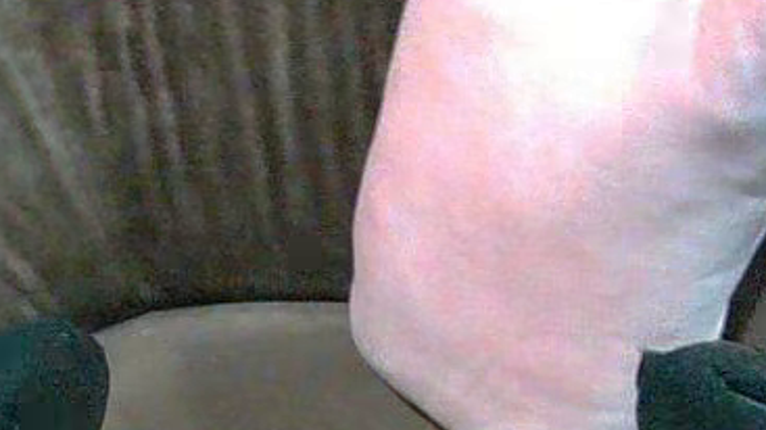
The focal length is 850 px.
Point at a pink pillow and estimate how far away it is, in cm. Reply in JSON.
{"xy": [614, 84], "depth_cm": 40.4}
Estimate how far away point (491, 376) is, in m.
0.51
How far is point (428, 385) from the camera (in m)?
0.56
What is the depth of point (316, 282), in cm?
72.3
